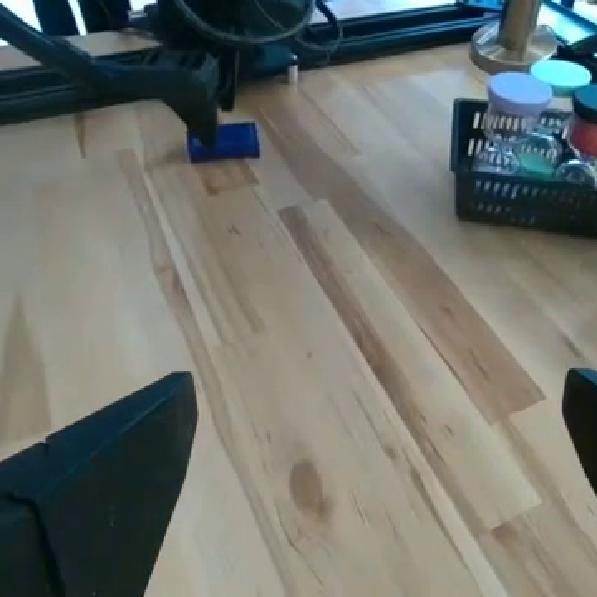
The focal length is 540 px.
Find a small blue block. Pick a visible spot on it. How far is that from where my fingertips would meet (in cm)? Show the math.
Where the fingertips would meet: at (393, 387), depth ≈ 10.9 cm
Small blue block: at (236, 146), depth ≈ 47.4 cm
Ahead = object depth - fingertip depth = 47.4 - 10.9 = 36.5 cm
Right of the fingertips ≈ -10.4 cm
Down from the fingertips ≈ -15.1 cm
Straight-line distance = √(ahead² + right² + down²) = √(36.5² + (-10.4)² + (-15.1)²) = 40.8 cm
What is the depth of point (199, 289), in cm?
37.4
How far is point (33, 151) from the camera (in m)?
0.479
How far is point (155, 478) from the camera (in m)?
0.086
